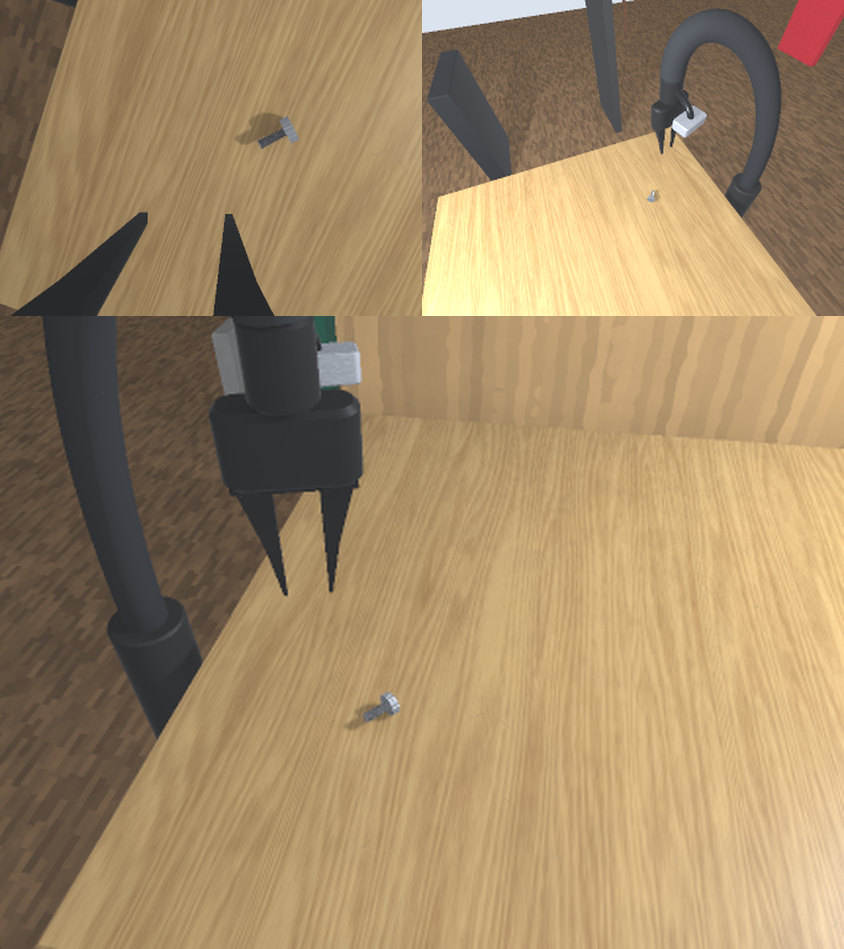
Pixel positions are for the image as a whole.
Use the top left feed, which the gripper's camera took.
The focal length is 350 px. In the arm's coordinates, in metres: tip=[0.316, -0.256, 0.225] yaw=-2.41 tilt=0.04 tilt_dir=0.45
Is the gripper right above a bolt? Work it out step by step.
Bolt: pixel (280, 134)
Spot straight below the gripper: (223, 136)
Error right in the image ≈ 0.054 m
Error up in the image ≈ 0.006 m
Image right, in the arm's axes = (cos(yaw), sin(yaw)) = (cos(-2.41), sin(-2.41)) = (-0.744, -0.668)
Image up, in the arm's axes = (-sin(yaw), cos(yaw)) = (0.668, -0.744)
Move = error right · image right + error up · image up = 0.054 · (-0.744, -0.668) + 0.006 · (0.668, -0.744) = (-0.036, -0.041) m
Goal = tip + move = (0.316, -0.256) + (-0.036, -0.041) = (0.280, -0.297) m
Length of the move = √((-0.036)² + (-0.041)²) = 0.055 m
Lined up (within 0.02 m)? 0.055 ≥ 0.02, so no
